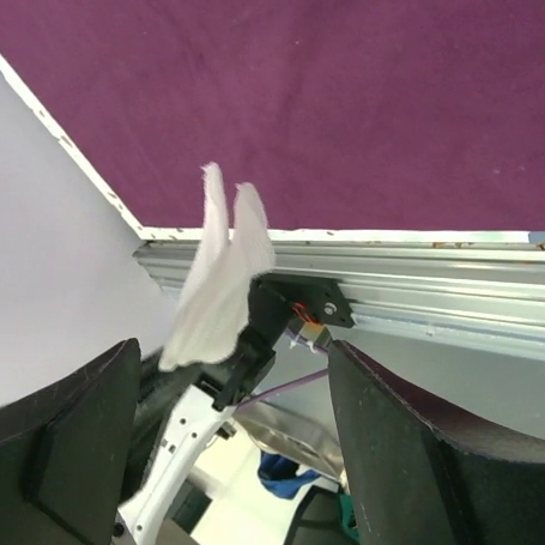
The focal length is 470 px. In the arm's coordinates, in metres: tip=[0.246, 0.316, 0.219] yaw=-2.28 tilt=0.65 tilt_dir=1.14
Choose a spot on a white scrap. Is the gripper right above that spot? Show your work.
White scrap: at (219, 282)
Going straight down, the gripper lands at: (479, 41)
Offset right in the image: about -0.015 m
Offset up in the image: about 0.012 m (measured in the arm's xy plane; from this camera angle, the point appears below the landing spot)
Image right, in the arm's axes = (cos(yaw), sin(yaw)) = (cos(-2.28), sin(-2.28)) = (-0.651, -0.759)
Image up, in the arm's axes = (-sin(yaw), cos(yaw)) = (0.759, -0.651)
Move = offset right * image right + offset up * image up = -0.015 * (-0.651, -0.759) + 0.012 * (0.759, -0.651) = (0.019, 0.004) m
Target = tip + move = (0.246, 0.316) + (0.019, 0.004) = (0.265, 0.320) m
Length of the move = sqrt(0.019^2 + 0.004^2) = 0.019 m
Lined up (within 0.02 m)? 0.019 < 0.02, so yes
